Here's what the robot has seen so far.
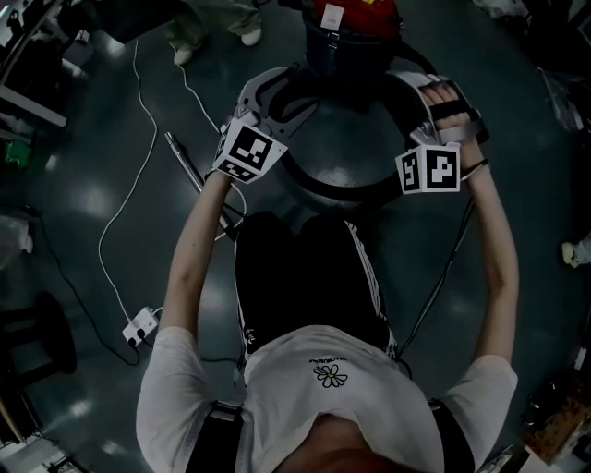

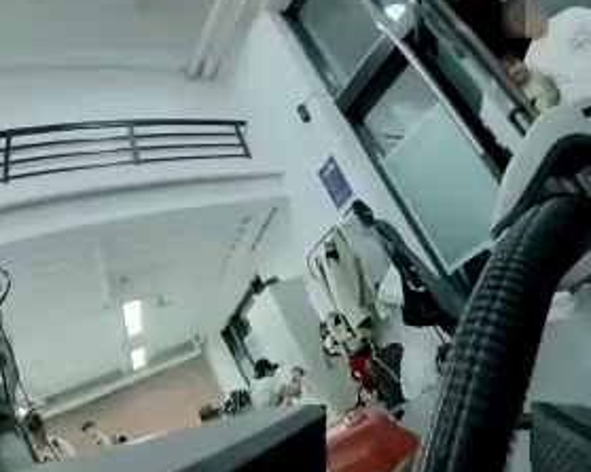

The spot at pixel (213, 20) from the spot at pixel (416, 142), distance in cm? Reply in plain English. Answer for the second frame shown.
It comes to 321 centimeters.
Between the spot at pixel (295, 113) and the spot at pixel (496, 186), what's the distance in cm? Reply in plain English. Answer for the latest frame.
Approximately 225 centimeters.
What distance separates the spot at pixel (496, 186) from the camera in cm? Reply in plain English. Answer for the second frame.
It's about 211 centimeters away.
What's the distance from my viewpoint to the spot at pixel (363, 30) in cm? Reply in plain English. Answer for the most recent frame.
It's 310 centimeters away.
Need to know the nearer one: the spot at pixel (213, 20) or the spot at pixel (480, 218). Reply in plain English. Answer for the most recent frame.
The spot at pixel (480, 218) is the nearer one.
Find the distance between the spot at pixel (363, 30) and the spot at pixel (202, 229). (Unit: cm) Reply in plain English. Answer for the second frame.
Roughly 280 centimeters in a straight line.
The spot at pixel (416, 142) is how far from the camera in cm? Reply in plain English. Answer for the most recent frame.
Estimated at 268 centimeters.
